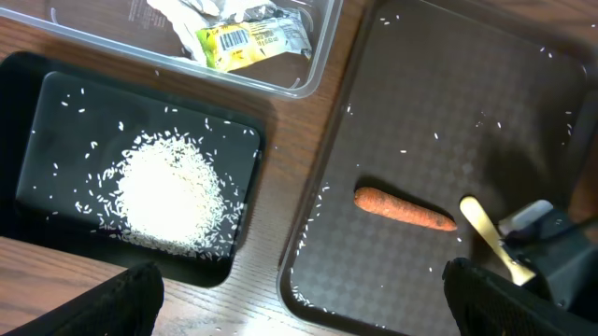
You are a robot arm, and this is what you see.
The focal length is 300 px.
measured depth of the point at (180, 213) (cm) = 34.9
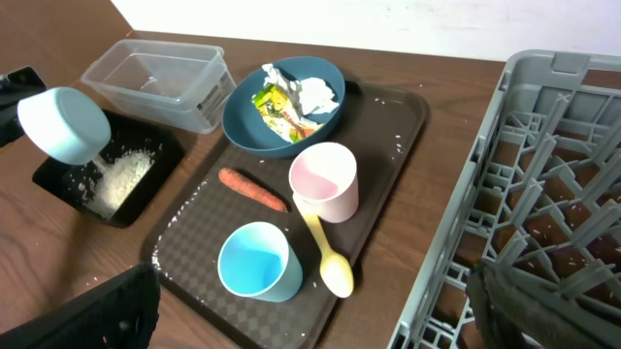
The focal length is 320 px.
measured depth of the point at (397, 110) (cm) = 47.6
